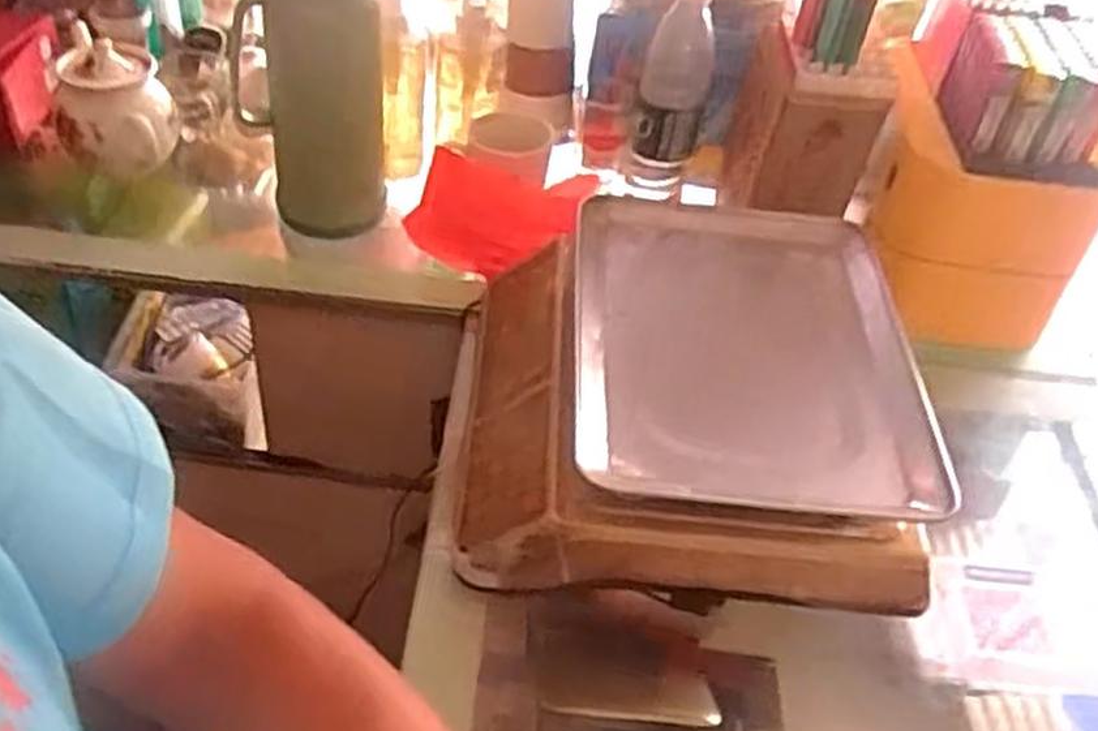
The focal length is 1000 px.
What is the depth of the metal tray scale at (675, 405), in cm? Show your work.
Opposite edges: (458, 488), (959, 488)
Real span ~ 37.1 cm
Span in pixels = 959 - 458 = 501 px
Depth = focal length * real span / span in pixels = 1000 * 37.1 / 501 = 74.1 cm
